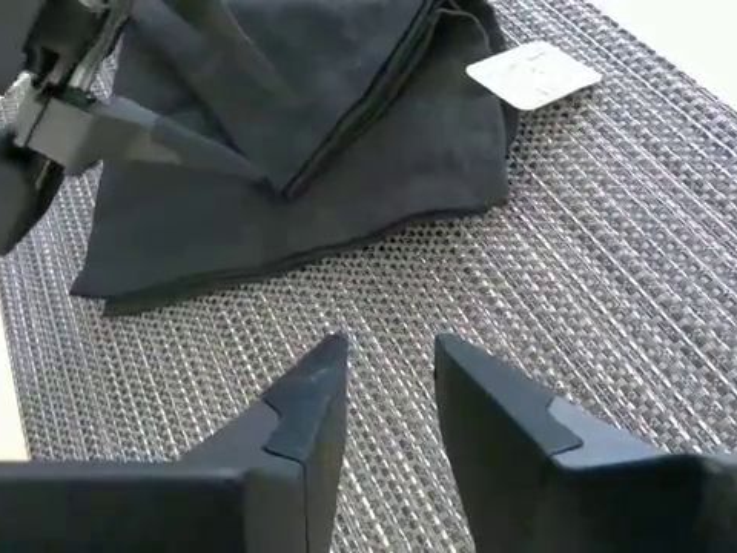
How far is the white label at (533,71) to point (286,139)? Answer in centimeters.
11.9
How far does the white label at (533,71) lie from the point of view of this shot? Answer in centimeters.
22.4
From where this photo was taken, how far away is point (286,139)? Answer in centimeters.
24.9
Guess how far point (333,220) is from the lens. Answer in centimeters.
23.6
How far back from the lens is point (384,28)? Answer in centimeters.
24.5
Which sits in front relative to the camera, point (48,261) or point (361,60)?
point (361,60)
how far away is point (157,269) from the camera in this shot
Answer in centimeters.
26.7
Point (333,220) from point (231,128), distance? Answer in centimeters.
8.1
